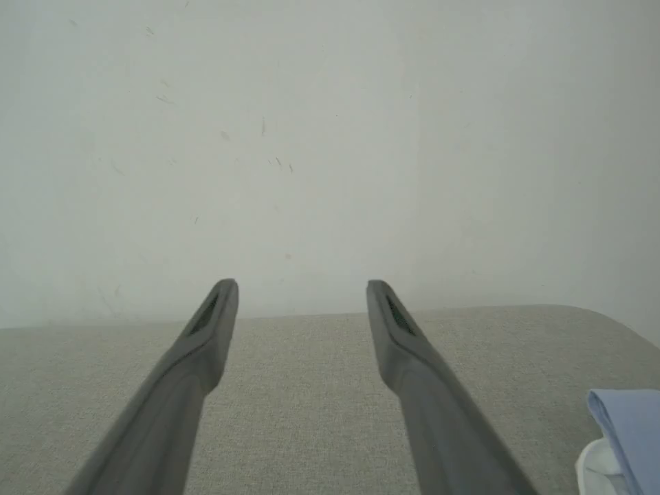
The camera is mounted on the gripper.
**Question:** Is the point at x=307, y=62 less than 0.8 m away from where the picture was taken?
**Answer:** Yes.

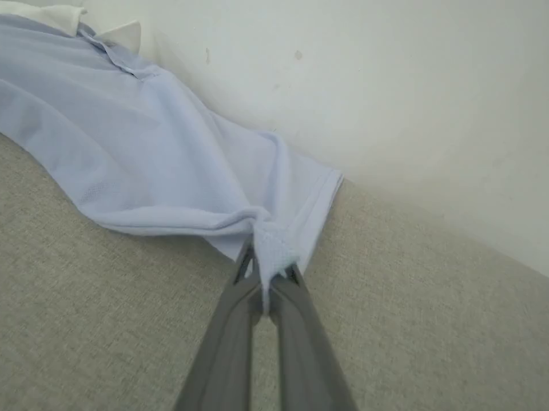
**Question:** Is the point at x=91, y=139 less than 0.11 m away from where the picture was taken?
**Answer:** No.

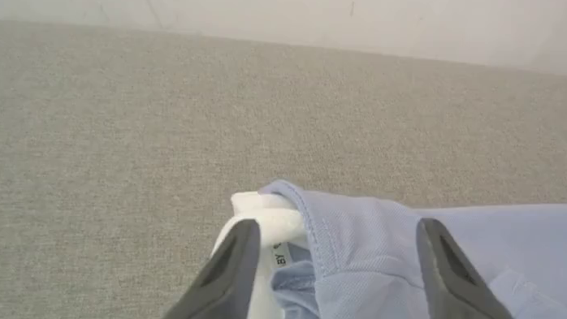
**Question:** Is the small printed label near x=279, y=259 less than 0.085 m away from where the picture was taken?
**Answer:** No.

